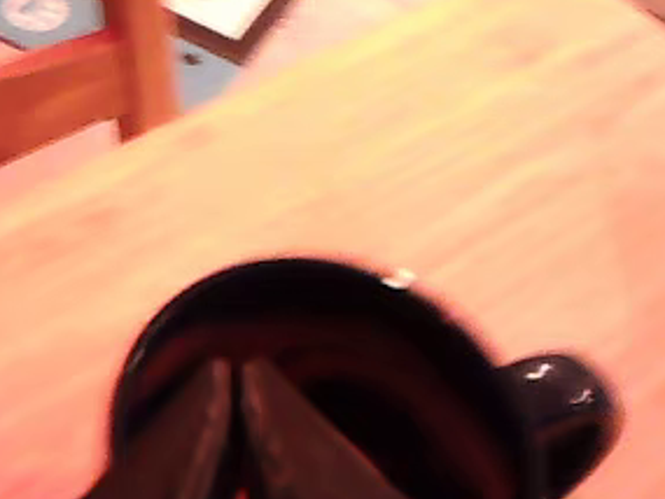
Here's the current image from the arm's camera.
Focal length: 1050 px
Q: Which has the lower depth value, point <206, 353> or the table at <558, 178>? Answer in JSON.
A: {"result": "point <206, 353>"}
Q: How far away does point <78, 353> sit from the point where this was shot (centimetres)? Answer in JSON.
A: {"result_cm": 31}
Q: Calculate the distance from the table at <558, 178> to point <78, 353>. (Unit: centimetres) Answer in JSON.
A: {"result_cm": 18}
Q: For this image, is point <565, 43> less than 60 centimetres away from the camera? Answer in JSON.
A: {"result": true}
